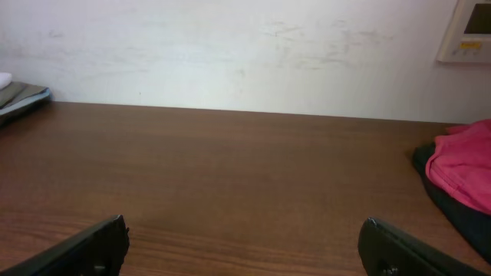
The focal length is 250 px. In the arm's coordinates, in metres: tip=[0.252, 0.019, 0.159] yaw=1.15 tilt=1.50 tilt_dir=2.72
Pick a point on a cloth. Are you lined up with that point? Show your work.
Cloth: pixel (459, 163)
Where the gripper would land if lowered straight down: below the picture
Error right in the picture ≈ 0.326 m
Error up in the picture ≈ 0.241 m
Picture right, in the arm's axes = (cos(yaw), sin(yaw)) = (cos(1.15), sin(1.15)) = (0.408, 0.913)
Picture up, in the arm's axes = (-sin(yaw), cos(yaw)) = (-0.913, 0.408)
Move = error right × picture right + error up × picture up = 0.326 × (0.408, 0.913) + 0.241 × (-0.913, 0.408) = (-0.087, 0.396) m
New position = tip + move = (0.252, 0.019) + (-0.087, 0.396) = (0.165, 0.415) m
Length of the move = √((-0.087)² + 0.396²) = 0.405 m
Lined up (within 0.02 m)? 0.405 ≥ 0.02, so no
